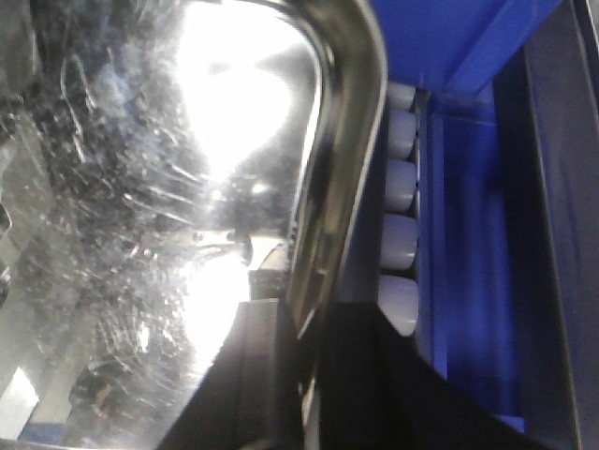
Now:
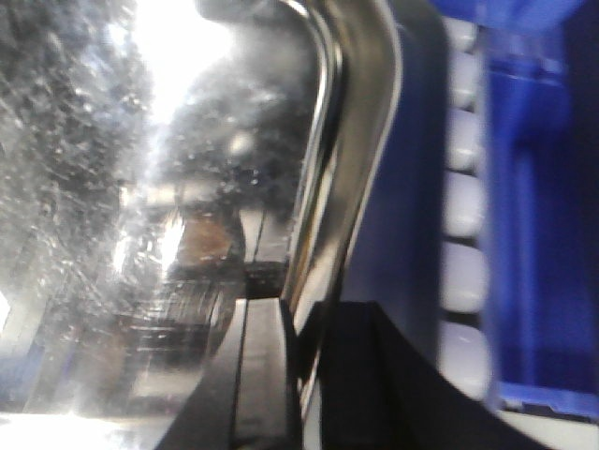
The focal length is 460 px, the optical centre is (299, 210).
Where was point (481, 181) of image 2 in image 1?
[424, 219]
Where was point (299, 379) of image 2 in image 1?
on the gripper
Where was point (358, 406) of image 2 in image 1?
on the gripper
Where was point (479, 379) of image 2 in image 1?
hidden
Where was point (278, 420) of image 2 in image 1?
on the gripper
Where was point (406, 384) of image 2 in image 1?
on the gripper
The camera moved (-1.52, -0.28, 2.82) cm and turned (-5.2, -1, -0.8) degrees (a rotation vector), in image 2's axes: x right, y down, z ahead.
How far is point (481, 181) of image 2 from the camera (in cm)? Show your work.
In image 1: (424, 219)
Lens distortion: small
With the camera's turn undone = (424, 219) rotated by (5.2, 1, 0.8) degrees = (433, 179)
Shift in x = 433 - 481 = -48 px
Pixels from centre = 433 - 299 = 134 px
Depth = (focal length * move right - pixels from centre * move ahead) / shift = (460 * (-1.52) - 134 * 2.82) / (-48) = (-699.2 - 377.88) / (-48) = -1077.08 / (-48) = 22.4 cm
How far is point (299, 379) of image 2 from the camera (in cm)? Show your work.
In image 1: it moves with the camera, so can't triangulate
Estimated depth ~ 9.3 cm
